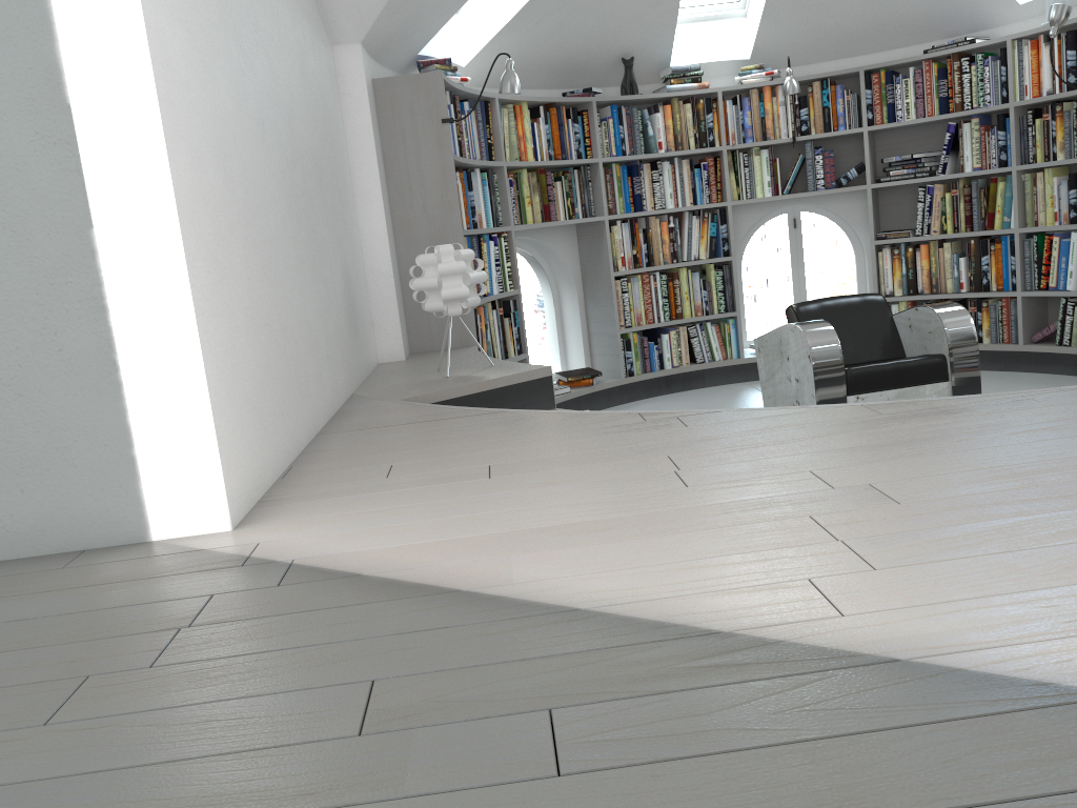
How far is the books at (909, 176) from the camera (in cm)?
630.5
